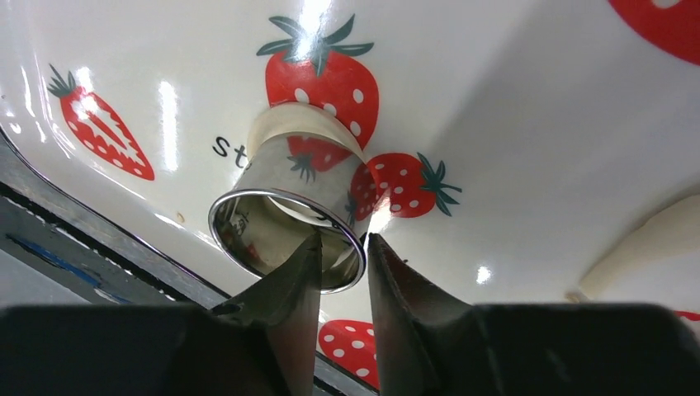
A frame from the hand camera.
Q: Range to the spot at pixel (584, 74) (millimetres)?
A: Roughly 101 millimetres from the viewpoint.
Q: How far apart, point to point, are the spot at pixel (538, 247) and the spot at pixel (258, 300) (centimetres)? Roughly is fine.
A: ~11 centimetres
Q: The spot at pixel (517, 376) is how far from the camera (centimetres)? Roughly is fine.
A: 3 centimetres, roughly.
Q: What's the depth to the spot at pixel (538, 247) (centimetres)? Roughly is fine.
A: 14 centimetres, roughly.
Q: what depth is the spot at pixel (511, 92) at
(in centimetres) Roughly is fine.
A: 11 centimetres or so.
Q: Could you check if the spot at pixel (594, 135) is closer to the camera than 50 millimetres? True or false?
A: false
